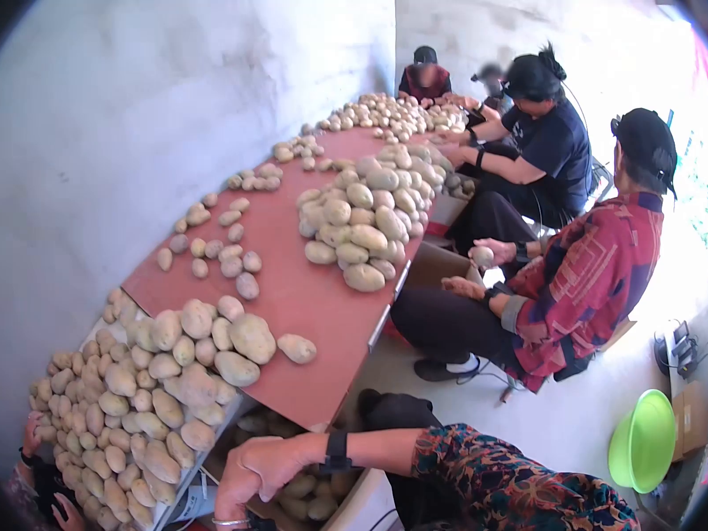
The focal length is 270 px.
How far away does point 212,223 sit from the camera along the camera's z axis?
31.95 inches

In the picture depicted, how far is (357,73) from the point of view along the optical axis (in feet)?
4.940

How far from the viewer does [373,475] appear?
455 mm

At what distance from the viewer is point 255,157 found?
40.41 inches

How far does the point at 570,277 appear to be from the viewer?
39.6 centimetres

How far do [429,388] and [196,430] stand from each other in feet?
2.341

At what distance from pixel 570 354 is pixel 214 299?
35.12 inches

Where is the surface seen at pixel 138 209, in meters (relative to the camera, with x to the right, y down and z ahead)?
(-0.760, -0.199, 0.721)

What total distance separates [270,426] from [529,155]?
1272 mm

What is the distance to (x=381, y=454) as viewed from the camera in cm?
29.0

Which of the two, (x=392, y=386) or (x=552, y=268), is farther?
(x=392, y=386)

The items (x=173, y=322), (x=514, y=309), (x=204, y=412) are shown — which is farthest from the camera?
(x=514, y=309)

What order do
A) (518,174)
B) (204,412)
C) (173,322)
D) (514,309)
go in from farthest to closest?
1. (518,174)
2. (514,309)
3. (173,322)
4. (204,412)

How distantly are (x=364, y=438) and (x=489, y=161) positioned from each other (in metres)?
0.978

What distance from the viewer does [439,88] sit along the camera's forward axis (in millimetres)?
1641

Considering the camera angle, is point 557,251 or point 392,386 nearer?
point 557,251

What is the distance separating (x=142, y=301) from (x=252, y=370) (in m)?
0.443

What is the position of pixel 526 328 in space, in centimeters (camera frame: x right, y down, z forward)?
(37.9, 13.7, 50.0)

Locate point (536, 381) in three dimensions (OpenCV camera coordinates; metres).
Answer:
(0.499, 0.313, 0.567)

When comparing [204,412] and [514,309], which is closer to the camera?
[204,412]

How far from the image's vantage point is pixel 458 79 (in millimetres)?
1875

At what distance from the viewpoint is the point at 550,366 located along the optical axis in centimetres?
51.2

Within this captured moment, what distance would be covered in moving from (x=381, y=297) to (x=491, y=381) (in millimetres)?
583
